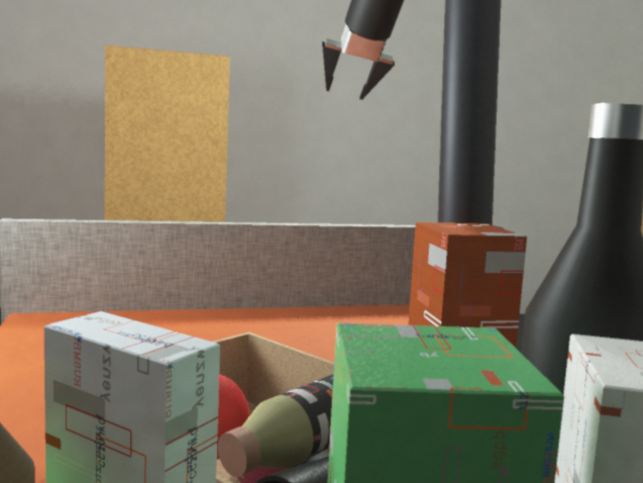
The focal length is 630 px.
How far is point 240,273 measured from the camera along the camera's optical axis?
100.5 cm

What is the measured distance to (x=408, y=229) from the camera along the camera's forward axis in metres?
1.067

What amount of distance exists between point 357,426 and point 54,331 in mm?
201

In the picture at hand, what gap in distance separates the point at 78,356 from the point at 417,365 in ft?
0.619

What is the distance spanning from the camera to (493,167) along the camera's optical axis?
2.117 ft

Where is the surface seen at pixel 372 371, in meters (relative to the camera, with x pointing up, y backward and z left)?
(-0.044, -0.212, -0.017)

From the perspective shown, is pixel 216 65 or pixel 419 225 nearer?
pixel 419 225

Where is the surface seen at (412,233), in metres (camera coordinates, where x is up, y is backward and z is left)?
(0.013, -1.070, -0.155)

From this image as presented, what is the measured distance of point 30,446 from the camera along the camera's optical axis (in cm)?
55.2

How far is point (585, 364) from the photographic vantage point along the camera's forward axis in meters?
0.268

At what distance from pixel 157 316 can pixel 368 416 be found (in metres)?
0.794

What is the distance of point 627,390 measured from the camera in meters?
0.236

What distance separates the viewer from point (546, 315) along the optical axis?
0.328 metres

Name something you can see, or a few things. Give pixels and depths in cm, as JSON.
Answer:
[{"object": "bottle", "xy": [281, 430], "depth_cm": 43.7}]

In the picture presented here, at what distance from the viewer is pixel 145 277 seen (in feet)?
3.178

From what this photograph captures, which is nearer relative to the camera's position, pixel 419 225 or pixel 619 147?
pixel 619 147

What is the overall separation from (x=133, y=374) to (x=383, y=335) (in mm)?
128
